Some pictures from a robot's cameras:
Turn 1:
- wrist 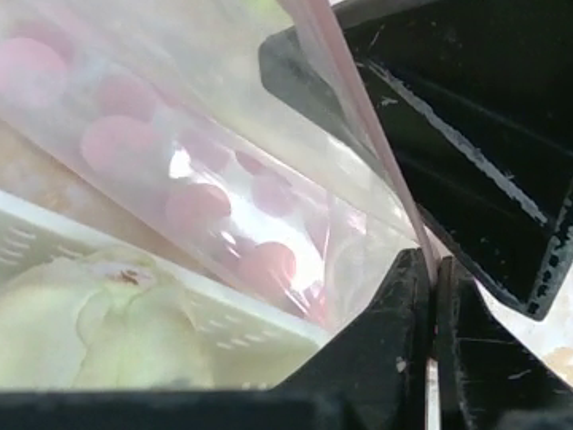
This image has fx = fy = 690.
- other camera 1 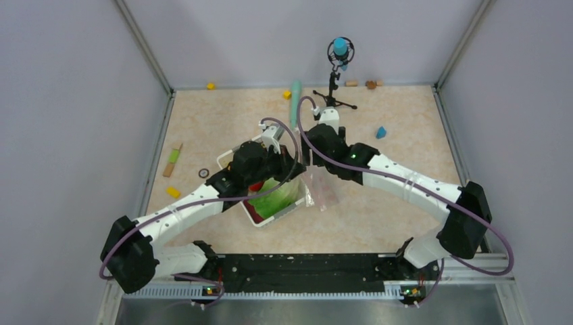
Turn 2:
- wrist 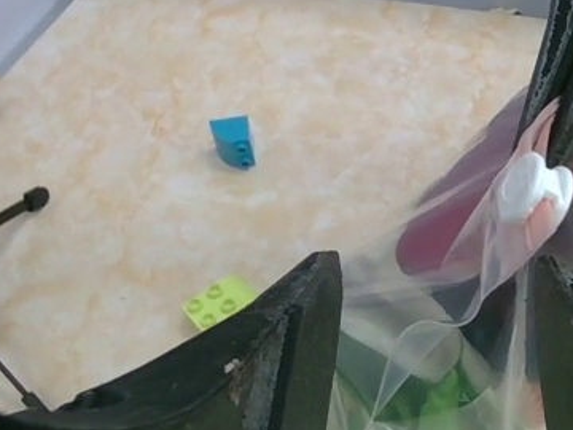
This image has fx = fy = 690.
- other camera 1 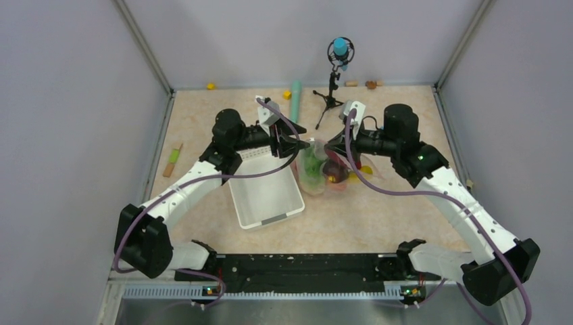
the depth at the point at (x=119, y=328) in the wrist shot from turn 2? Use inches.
20.2 in or so.
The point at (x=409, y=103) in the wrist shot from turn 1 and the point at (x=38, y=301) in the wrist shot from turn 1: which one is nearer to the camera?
The point at (x=409, y=103) in the wrist shot from turn 1 is nearer the lens.
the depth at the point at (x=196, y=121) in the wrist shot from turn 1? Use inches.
Roughly 13.5 in.
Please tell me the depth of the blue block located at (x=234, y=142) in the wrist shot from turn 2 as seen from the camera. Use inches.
Roughly 22.6 in.
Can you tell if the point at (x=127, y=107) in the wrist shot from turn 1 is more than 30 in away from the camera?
No.
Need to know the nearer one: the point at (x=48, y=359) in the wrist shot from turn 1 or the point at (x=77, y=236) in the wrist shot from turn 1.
The point at (x=48, y=359) in the wrist shot from turn 1 is nearer.
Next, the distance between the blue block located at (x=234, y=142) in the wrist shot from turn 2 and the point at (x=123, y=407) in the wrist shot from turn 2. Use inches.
Roughly 20.0 in in a straight line.
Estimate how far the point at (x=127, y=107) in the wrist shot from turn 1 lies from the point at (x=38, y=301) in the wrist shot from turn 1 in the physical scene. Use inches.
About 6.2 in, straight-line.
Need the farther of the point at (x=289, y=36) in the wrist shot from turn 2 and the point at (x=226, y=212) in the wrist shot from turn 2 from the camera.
Farther: the point at (x=289, y=36) in the wrist shot from turn 2
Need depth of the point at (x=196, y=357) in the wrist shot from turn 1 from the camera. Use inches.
Somewhere near 8.0 in.
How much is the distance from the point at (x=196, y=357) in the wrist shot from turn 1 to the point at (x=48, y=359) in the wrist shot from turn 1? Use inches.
1.5 in
